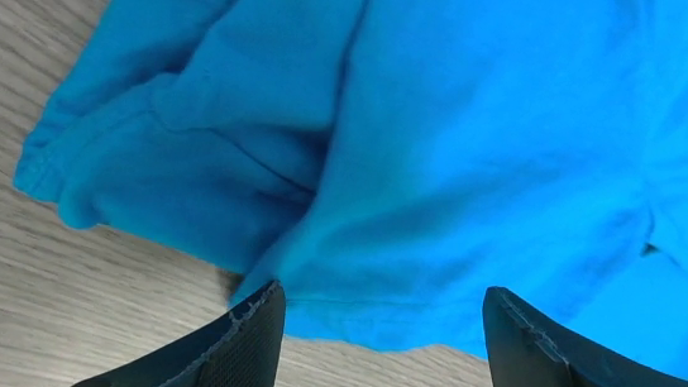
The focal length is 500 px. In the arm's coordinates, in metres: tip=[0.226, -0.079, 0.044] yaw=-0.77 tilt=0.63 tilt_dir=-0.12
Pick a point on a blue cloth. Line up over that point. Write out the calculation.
Blue cloth: pixel (392, 122)
Going straight down, the gripper lands at: (353, 261)
Error right in the image ≈ 0.017 m
Error up in the image ≈ 0.044 m
Image right, in the arm's axes = (cos(yaw), sin(yaw)) = (cos(-0.77), sin(-0.77)) = (0.718, -0.696)
Image up, in the arm's axes = (-sin(yaw), cos(yaw)) = (0.696, 0.718)
Move = error right × image right + error up × image up = 0.017 × (0.718, -0.696) + 0.044 × (0.696, 0.718) = (0.043, 0.020) m
Goal = tip + move = (0.226, -0.079) + (0.043, 0.020) = (0.269, -0.059) m
Length of the move = √(0.043² + 0.020²) = 0.047 m
Already lined up (within 0.02 m)? 0.047 ≥ 0.02, so no
